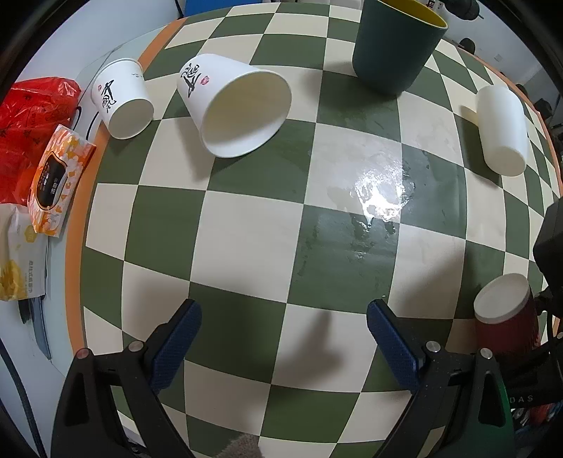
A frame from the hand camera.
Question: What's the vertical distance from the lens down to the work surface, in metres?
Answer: 0.162 metres

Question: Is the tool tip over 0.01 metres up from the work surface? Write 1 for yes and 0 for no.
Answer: 1

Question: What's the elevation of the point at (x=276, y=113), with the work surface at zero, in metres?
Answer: 0.016 metres

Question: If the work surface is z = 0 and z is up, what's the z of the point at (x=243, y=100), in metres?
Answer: 0.020 metres

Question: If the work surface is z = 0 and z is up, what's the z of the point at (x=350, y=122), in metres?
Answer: 0.000 metres

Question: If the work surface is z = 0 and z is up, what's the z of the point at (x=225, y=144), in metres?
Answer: 0.016 metres

